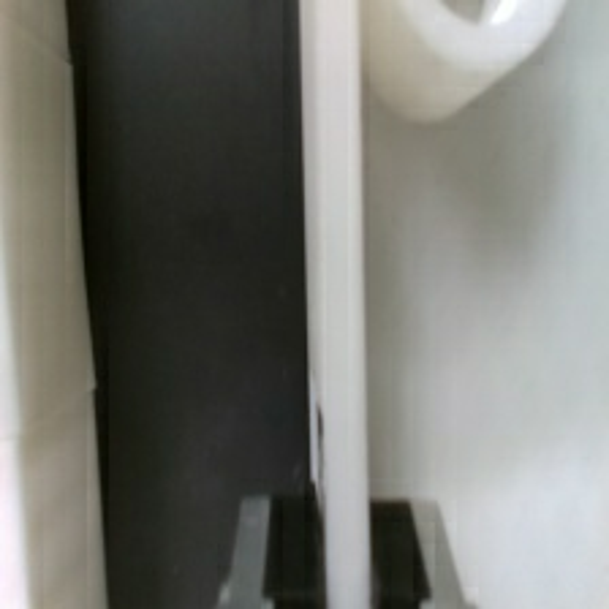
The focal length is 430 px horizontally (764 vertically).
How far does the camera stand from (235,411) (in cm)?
12.0

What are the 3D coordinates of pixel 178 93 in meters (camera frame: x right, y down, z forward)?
(-0.036, -0.032, 0.118)

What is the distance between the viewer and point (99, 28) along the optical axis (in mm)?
118

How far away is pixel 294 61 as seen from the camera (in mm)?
116

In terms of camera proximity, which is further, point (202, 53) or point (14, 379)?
point (202, 53)

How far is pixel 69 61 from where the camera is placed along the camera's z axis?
0.118m

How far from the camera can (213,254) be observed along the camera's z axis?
11.9cm

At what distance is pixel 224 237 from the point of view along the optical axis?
0.118 metres

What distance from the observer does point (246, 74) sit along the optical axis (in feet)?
0.382

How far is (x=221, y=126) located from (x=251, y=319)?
0.101 ft

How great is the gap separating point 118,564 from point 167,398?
0.101 feet

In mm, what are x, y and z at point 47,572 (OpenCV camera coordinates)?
(-61, 36, 100)

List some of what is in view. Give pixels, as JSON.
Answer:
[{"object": "white strip", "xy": [28, 273]}, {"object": "round socket", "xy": [449, 55]}]

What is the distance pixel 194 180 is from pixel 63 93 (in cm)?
3.6

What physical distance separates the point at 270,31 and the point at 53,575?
93mm

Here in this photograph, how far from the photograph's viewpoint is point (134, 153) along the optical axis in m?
0.119

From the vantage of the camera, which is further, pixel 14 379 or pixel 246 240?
pixel 246 240
